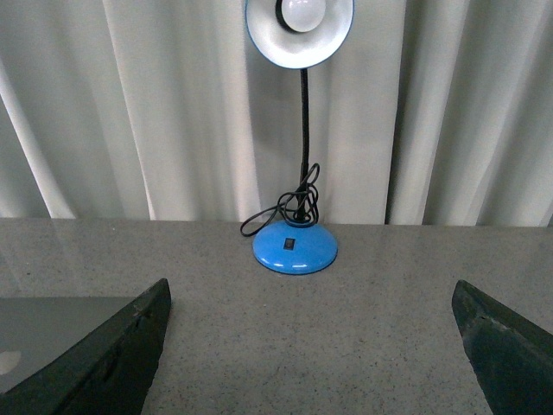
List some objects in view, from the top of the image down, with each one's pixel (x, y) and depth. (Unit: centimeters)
- blue desk lamp: [301, 35]; 39.0 cm
- white curtain: [428, 111]; 53.1 cm
- gray flat panel: [35, 332]; 41.6 cm

